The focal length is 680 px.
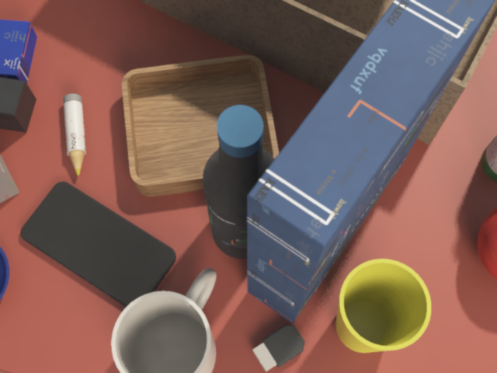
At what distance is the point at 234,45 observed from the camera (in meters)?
0.717

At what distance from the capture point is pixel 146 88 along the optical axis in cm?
70.1

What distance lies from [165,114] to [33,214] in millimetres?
162

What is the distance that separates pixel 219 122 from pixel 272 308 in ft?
0.804

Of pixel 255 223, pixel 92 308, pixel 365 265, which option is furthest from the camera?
pixel 92 308

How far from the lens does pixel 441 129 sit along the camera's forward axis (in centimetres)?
68.9

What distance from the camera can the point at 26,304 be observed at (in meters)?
0.628

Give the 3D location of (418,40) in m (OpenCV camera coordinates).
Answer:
(0.103, -0.088, 0.411)

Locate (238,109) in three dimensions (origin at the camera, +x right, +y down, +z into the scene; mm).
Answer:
(-6, -50, 440)

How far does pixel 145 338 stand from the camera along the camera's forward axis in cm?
61.3

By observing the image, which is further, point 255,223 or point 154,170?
point 154,170

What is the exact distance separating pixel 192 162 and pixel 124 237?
3.93 inches

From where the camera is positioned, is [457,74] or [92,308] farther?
[457,74]

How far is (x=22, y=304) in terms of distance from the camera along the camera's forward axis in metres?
0.628

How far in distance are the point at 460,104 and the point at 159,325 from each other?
37.4 centimetres

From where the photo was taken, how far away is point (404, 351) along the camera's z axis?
0.613m

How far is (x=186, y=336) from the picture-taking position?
614 mm
